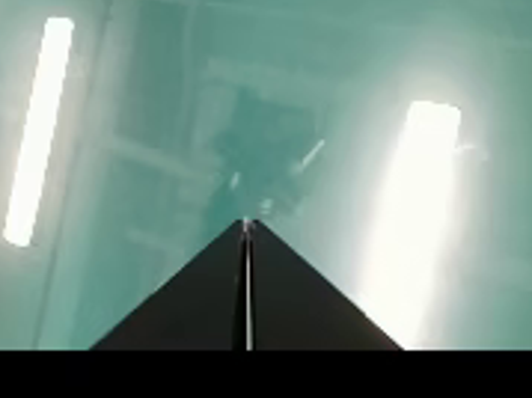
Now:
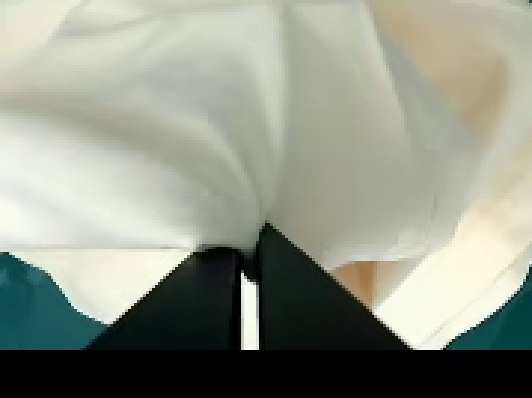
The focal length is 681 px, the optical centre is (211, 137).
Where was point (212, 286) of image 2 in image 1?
on the gripper
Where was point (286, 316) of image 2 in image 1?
on the gripper
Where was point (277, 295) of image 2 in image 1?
on the gripper
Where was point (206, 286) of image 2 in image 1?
on the gripper
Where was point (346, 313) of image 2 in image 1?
on the gripper
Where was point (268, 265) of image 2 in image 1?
on the gripper
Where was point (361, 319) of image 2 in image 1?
on the gripper
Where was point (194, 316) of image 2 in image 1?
on the gripper
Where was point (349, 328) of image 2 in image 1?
on the gripper
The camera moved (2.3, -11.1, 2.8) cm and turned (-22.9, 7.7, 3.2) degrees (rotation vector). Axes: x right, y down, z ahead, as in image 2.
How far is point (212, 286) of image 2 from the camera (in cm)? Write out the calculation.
In image 1: it moves with the camera, so can't triangulate
Depth by eye: about 12.8 cm
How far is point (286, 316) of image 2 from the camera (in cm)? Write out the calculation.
In image 1: it moves with the camera, so can't triangulate
Depth by eye: about 11.9 cm
